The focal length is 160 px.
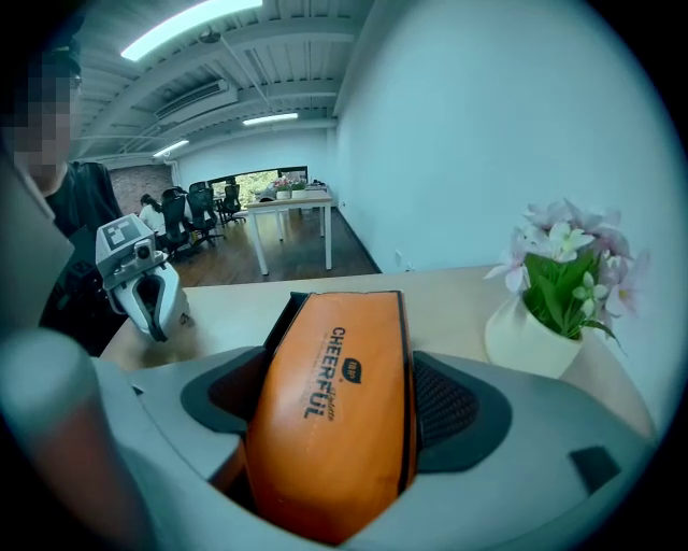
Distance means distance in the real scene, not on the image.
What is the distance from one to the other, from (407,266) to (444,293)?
0.818m

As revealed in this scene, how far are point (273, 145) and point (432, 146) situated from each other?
4.403 metres

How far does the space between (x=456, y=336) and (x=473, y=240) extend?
519 mm

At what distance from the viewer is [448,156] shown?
540 millimetres

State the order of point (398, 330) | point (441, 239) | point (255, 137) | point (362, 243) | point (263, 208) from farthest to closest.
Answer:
point (255, 137)
point (362, 243)
point (263, 208)
point (441, 239)
point (398, 330)

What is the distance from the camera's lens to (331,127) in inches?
123.91

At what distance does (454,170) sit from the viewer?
53.5cm

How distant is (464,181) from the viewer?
0.497 meters

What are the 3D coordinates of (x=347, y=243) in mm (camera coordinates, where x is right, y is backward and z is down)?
(60, -2318, -446)

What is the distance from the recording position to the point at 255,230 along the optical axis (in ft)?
4.667

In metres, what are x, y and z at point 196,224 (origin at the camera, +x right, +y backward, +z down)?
(-2.468, -2.096, -0.841)

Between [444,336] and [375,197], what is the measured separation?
1529mm

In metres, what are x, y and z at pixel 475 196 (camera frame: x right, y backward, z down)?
(0.488, -0.467, -0.289)

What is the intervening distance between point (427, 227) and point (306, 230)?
2344 mm

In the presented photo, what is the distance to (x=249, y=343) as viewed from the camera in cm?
18.0

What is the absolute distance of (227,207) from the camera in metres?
3.067

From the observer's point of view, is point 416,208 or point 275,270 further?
point 275,270

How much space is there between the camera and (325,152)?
366.2 centimetres

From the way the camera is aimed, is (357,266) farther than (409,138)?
Yes

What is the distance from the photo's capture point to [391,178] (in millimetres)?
1093

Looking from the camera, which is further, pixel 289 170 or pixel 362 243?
pixel 289 170

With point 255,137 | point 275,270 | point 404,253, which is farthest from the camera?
point 255,137

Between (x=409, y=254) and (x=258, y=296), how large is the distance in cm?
96.3
